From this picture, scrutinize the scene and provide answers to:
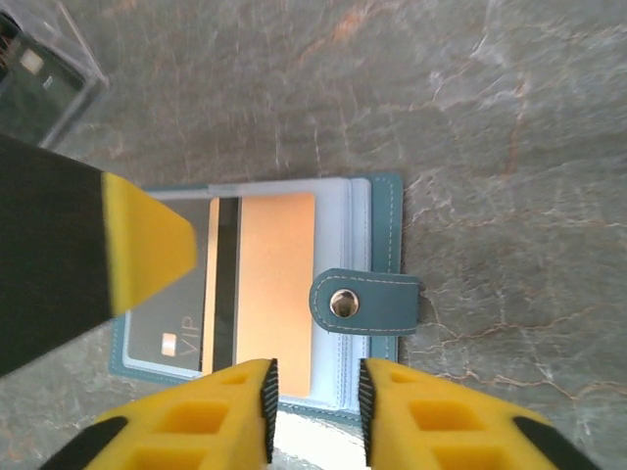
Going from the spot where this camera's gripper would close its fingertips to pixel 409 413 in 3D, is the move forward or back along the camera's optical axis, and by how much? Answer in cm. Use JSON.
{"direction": "back", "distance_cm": 2.9}

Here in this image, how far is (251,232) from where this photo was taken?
0.178 m

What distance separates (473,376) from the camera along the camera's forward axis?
142 mm

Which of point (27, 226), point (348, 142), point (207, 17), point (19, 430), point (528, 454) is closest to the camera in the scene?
point (528, 454)

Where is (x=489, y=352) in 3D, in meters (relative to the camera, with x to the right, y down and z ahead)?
(0.064, 0.045, 0.141)

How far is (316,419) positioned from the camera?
6.53 inches

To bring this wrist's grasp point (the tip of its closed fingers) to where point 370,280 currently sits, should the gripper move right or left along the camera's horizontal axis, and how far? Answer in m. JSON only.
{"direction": "right", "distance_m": 0.018}

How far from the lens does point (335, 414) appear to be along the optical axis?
0.158 m

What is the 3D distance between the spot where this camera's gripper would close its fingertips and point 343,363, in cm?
6.5

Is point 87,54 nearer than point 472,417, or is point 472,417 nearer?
point 472,417

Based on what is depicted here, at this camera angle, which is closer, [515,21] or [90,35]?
[515,21]

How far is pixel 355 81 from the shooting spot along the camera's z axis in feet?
0.577

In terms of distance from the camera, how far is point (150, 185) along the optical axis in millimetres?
223

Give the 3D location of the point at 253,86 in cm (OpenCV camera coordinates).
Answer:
(-3.4, -7.6, 20.0)

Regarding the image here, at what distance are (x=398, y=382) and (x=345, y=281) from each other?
5.5 cm

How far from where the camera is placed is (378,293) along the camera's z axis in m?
0.132

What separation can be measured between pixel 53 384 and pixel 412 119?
26.4 centimetres

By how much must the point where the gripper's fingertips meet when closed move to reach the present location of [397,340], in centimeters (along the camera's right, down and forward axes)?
(3.1, 0.8, 5.8)

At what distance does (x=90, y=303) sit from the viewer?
88 millimetres

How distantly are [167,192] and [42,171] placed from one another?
13.3 centimetres

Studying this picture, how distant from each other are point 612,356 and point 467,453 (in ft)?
0.337

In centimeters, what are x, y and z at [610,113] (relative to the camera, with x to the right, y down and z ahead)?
(10.3, -4.2, 13.4)

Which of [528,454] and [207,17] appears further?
[207,17]

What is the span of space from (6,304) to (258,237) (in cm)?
10.5

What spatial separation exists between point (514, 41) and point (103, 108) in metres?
0.239

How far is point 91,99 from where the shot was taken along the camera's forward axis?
25.3 centimetres

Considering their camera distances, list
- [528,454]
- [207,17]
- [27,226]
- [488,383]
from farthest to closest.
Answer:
[207,17] > [488,383] > [27,226] > [528,454]
